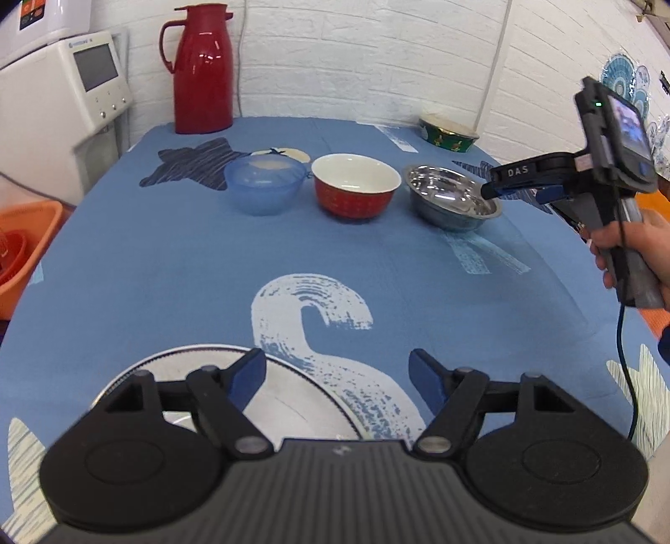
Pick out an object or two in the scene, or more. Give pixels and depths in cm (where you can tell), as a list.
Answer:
- blue plastic bowl (264, 184)
- red bowl (356, 186)
- white plate (277, 402): 17.8 cm
- tabletop (168, 268): 27.2 cm

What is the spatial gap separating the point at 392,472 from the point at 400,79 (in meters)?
0.84

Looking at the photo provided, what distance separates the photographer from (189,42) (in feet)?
1.41

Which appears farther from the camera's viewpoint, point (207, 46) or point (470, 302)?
point (207, 46)

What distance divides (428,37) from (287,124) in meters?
0.43

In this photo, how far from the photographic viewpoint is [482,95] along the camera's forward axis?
0.73m

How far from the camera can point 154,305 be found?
0.782 feet

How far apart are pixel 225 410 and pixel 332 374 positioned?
159mm

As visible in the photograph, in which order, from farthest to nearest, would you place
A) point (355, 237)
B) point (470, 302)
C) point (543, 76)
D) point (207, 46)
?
point (543, 76) → point (207, 46) → point (355, 237) → point (470, 302)

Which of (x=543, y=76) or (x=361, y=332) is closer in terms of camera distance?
(x=361, y=332)

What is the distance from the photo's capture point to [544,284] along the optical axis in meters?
0.35

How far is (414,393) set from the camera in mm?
221

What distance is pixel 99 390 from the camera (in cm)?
17.0

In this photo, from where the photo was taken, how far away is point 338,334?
0.829 feet

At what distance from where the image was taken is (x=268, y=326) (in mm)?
246

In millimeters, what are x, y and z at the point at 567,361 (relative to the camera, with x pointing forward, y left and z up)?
(262, -234, -89)

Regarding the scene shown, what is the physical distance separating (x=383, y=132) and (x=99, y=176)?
2.285ft

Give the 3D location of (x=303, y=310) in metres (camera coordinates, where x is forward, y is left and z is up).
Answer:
(0.265, 0.037, -0.028)
